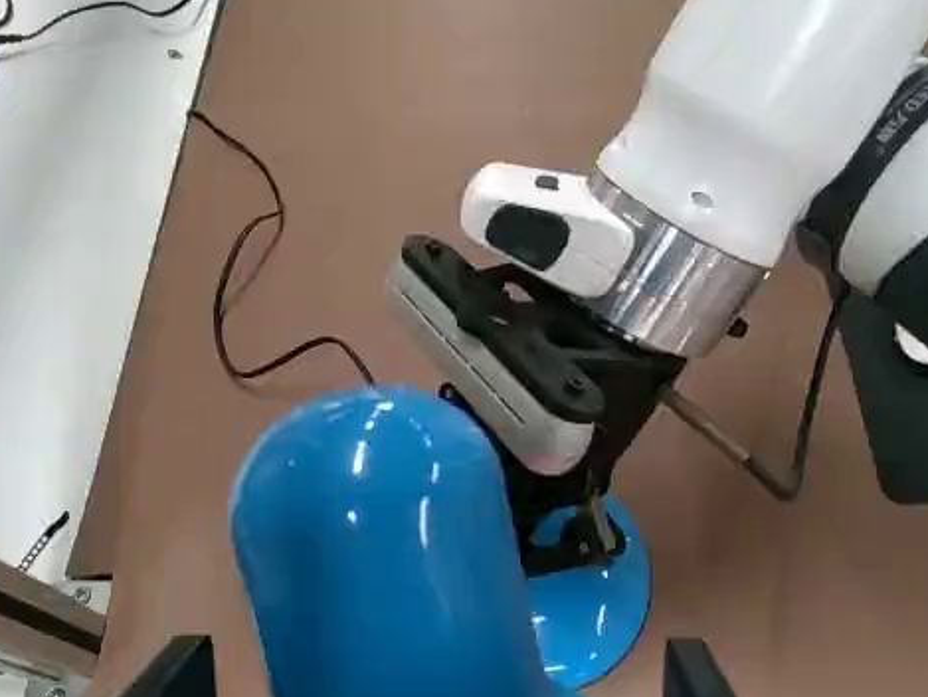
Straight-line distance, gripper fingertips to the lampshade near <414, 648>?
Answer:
I'd put it at 0.8 inches.
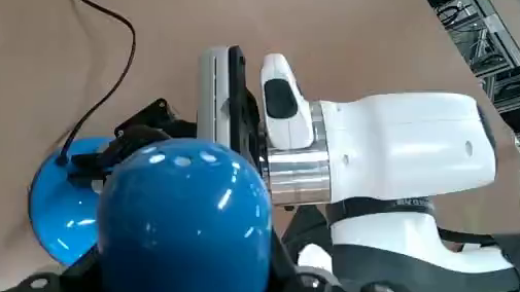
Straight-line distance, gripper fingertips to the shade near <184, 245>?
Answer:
I'd put it at 2.0 inches.
